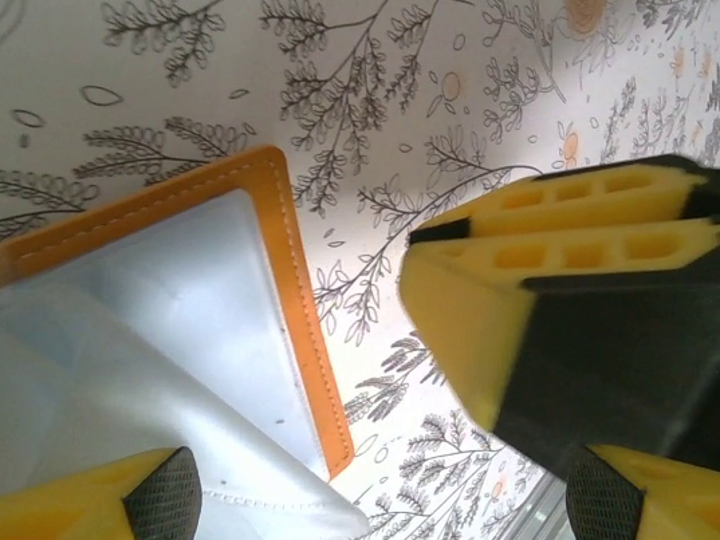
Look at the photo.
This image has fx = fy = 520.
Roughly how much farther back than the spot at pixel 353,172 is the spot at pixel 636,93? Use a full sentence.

Subtracting the depth of the spot at pixel 353,172 from that of the spot at pixel 636,93 gives 12.5 cm.

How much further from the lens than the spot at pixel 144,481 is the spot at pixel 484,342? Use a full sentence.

Measured from the camera, the spot at pixel 484,342 sits behind the spot at pixel 144,481 by 2.5 cm.

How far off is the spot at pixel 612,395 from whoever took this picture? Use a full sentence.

The range from the camera to the spot at pixel 612,395 is 9.2 cm.

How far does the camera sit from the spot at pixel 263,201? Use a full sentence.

From the look of it, the spot at pixel 263,201 is 12.5 cm from the camera.

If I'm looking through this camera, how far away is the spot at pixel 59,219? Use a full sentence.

From the viewpoint of this photo, the spot at pixel 59,219 is 9.9 cm away.

